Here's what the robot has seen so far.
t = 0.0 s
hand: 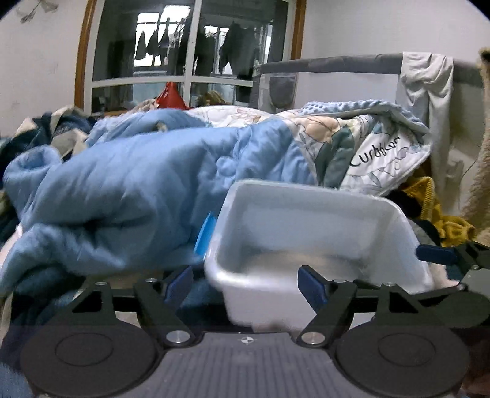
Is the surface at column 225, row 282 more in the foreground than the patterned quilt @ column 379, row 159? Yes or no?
yes

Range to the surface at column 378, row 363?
43 millimetres

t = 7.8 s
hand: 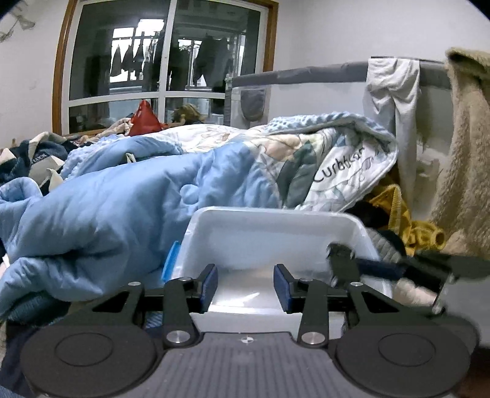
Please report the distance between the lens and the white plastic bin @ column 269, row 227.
374 millimetres

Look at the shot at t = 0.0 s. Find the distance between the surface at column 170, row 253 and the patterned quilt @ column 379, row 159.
448 millimetres

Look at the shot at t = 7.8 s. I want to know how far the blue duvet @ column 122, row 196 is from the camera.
302 millimetres

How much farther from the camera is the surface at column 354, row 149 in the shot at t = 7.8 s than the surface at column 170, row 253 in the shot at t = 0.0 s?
145 millimetres

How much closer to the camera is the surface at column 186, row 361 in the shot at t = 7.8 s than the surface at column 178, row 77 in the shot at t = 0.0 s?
1877 millimetres

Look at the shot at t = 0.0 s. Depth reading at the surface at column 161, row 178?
286 millimetres

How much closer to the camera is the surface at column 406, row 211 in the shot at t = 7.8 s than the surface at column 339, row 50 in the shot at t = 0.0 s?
1073 millimetres

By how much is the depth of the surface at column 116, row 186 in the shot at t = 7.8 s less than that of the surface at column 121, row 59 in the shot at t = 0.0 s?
1352 millimetres

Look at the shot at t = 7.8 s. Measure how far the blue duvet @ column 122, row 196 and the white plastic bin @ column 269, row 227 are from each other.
237 millimetres

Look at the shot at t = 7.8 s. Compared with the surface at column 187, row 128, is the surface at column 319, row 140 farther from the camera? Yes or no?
no

